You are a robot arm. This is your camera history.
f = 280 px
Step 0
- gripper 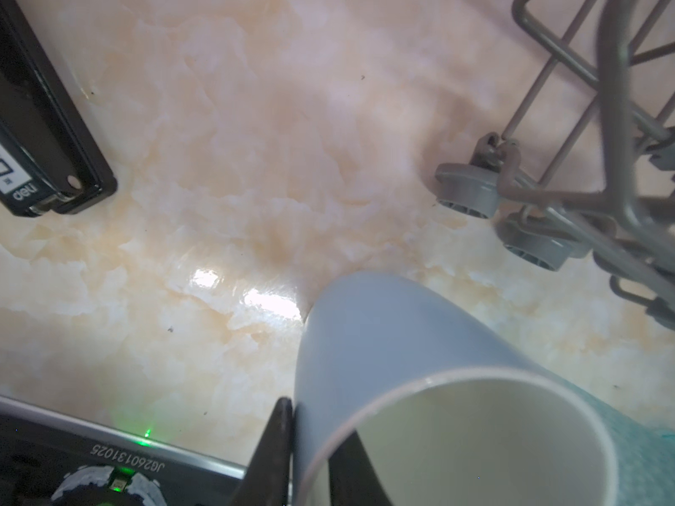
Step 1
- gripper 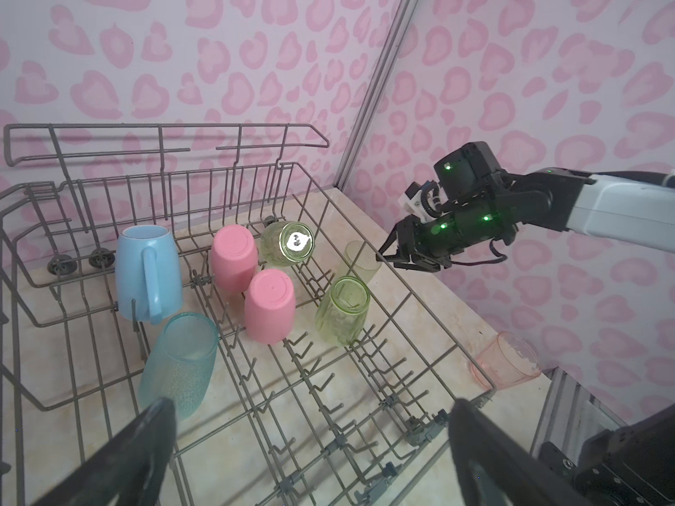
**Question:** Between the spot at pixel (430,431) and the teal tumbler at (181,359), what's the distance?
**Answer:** 328 mm.

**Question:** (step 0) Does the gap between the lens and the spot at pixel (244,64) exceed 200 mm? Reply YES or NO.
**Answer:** NO.

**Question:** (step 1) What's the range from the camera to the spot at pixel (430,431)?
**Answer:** 390 mm.

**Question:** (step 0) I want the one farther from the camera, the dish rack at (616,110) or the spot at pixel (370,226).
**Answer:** The spot at pixel (370,226).

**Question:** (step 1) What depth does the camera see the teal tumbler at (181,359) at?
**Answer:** 267 mm.

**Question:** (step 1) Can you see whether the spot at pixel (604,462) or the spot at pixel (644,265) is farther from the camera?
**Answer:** The spot at pixel (644,265).

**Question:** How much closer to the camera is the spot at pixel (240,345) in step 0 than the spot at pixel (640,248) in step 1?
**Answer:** 417 mm.

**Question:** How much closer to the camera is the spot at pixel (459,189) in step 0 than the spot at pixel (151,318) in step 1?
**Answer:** 185 mm.

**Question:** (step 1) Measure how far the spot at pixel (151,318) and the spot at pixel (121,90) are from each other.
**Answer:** 326 mm.

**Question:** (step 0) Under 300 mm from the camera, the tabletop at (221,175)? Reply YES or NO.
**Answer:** YES.

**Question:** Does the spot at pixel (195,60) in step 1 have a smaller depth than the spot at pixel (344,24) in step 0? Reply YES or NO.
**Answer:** NO.

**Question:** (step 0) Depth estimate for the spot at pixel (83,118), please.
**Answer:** 125 mm.

